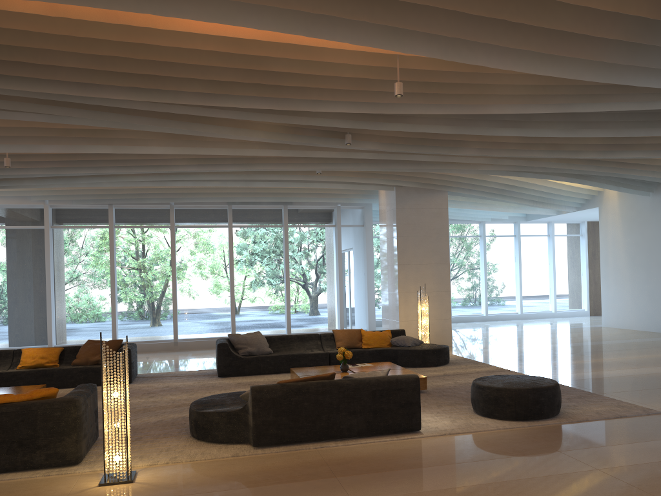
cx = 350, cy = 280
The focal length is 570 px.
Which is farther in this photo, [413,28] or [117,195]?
[117,195]

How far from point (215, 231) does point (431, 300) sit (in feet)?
18.4

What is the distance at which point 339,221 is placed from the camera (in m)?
14.8

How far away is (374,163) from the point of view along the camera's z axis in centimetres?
1000

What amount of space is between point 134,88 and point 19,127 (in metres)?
2.94

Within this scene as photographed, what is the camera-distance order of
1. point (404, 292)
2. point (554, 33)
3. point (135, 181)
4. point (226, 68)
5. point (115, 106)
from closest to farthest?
point (554, 33) < point (226, 68) < point (115, 106) < point (135, 181) < point (404, 292)

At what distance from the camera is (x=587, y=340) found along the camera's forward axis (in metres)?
13.3

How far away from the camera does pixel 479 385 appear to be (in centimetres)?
631

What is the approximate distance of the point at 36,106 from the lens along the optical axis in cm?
631

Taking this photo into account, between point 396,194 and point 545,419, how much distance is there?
746cm

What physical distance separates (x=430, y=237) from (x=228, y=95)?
24.1ft

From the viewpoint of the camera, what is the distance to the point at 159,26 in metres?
5.28

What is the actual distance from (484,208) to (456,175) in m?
4.45

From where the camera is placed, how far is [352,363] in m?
9.98

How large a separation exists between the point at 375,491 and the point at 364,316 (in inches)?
434

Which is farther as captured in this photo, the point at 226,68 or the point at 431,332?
the point at 431,332

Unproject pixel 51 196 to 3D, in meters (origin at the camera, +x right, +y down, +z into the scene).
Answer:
(-6.80, -1.93, 13.02)

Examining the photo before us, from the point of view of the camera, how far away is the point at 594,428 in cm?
572

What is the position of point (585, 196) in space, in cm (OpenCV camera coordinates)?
(685, -248, 1670)

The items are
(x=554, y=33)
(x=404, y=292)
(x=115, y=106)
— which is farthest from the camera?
(x=404, y=292)

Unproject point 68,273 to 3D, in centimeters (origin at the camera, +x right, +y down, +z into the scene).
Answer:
(-662, -18, 1342)

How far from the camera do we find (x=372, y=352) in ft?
33.0

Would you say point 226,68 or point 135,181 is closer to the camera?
point 226,68
